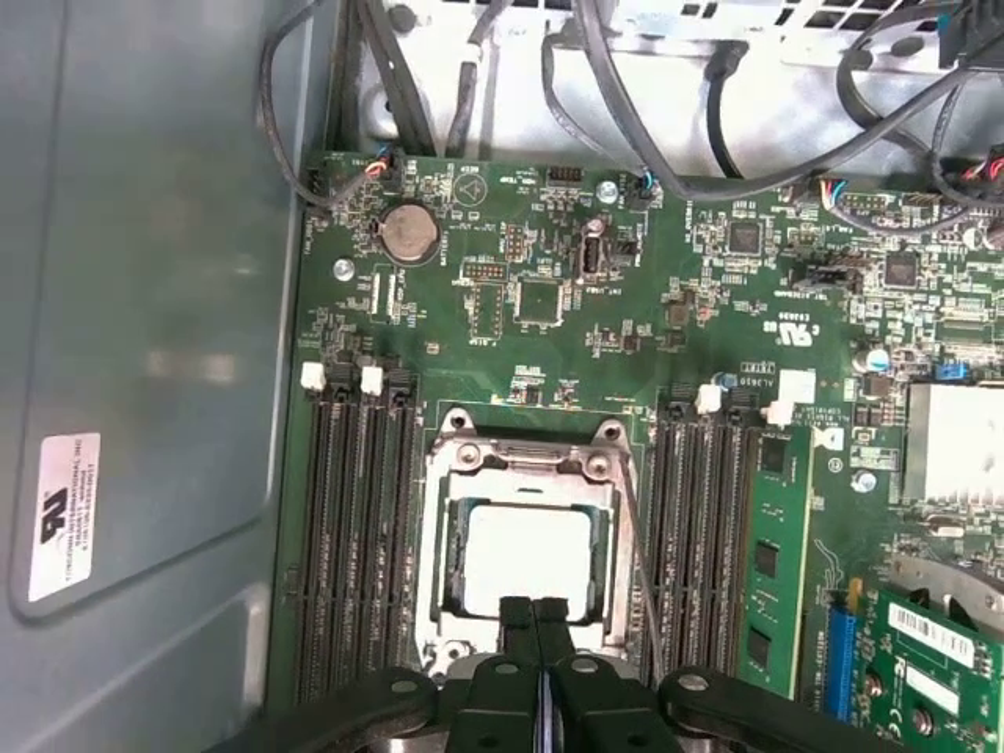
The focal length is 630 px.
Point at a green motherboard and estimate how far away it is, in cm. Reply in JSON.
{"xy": [755, 338], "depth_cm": 22.7}
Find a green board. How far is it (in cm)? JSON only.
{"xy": [549, 349], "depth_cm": 22.7}
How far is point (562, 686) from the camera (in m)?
0.107
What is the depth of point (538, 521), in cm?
21.8
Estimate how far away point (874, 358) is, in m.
0.218
